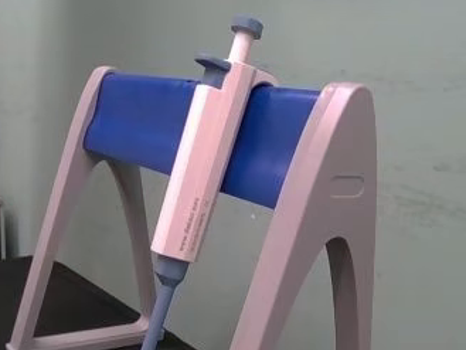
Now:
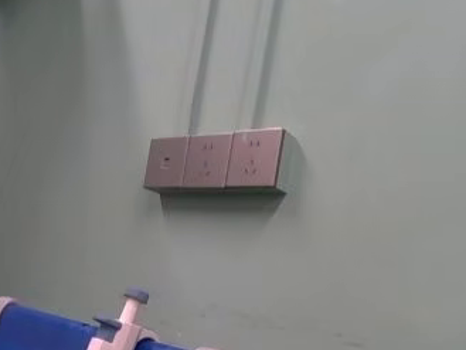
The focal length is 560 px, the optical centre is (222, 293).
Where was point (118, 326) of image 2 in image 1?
[226, 67]
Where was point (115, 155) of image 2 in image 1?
out of view
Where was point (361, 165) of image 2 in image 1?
out of view
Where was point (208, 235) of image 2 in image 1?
out of view
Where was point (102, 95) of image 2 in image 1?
out of view
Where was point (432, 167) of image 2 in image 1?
out of view
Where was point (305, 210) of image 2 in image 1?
out of view
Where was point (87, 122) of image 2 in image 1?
out of view
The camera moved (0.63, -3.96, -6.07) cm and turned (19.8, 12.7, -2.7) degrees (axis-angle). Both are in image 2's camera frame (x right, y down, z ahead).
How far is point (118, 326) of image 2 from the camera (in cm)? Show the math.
Same point in image 1: (226, 67)
Lens distortion: small
With the camera's turn undone = (226, 67) rotated by (-19.8, -12.7, 2.7) degrees = (109, 267)
Disparity in y = 267 − 326 = -59 px
Pixels from centre = 267 − 293 = -26 px
Depth = (focal length × move down − pixels from centre × move ahead) / disparity = (560 × (-3.96) − (-26) × (-6.07)) / (-59) = (-2217.6 − 157.82) / (-59) = -2375.42 / (-59) = 40.3 cm
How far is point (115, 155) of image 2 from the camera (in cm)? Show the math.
Same point in image 1: out of view, so can't triangulate
Depth by eye ≈ 106.5 cm
